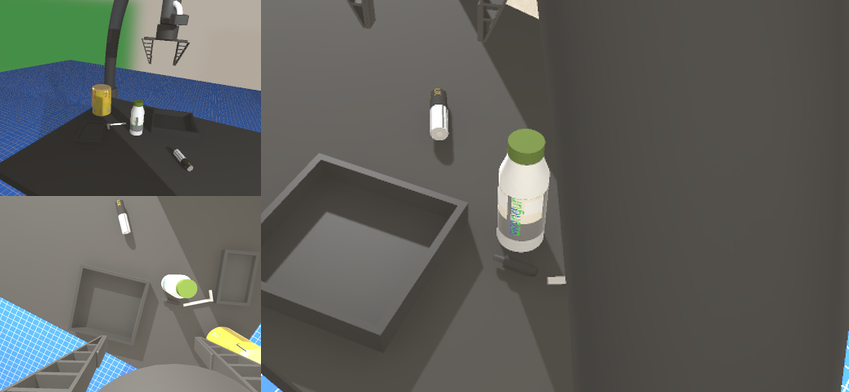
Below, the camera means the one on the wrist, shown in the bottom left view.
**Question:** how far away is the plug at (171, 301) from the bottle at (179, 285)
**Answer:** My estimate is 11.2 cm.

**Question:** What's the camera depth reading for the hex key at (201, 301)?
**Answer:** Roughly 33.2 cm from the viewpoint.

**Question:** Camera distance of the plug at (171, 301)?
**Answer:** It's roughly 32.9 cm from the lens.

